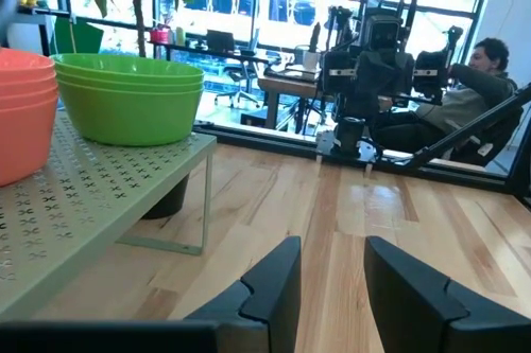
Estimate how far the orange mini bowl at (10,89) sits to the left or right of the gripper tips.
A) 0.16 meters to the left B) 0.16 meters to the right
A

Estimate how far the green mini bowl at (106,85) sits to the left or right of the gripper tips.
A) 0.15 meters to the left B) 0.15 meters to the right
A

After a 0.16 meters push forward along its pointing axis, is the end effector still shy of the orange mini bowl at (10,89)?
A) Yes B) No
B

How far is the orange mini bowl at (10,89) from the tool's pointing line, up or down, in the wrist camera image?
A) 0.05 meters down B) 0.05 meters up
B

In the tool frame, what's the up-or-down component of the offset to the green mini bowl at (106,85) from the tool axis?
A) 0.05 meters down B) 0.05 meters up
B

